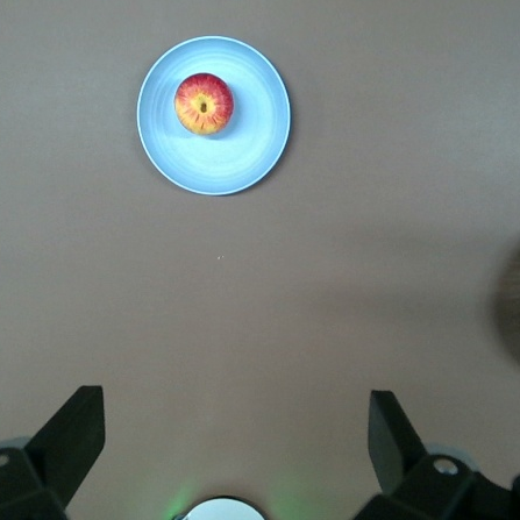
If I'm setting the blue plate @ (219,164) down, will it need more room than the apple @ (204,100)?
Yes

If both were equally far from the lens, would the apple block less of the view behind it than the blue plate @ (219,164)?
Yes

